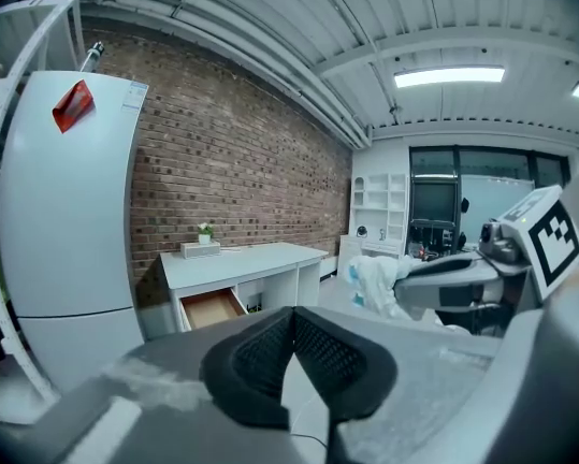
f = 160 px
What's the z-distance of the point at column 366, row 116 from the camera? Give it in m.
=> 2.33
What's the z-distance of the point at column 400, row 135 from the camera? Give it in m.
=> 2.35
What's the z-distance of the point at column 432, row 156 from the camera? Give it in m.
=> 2.25
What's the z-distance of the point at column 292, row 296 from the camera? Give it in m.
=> 1.24
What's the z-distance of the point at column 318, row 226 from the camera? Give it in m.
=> 2.36
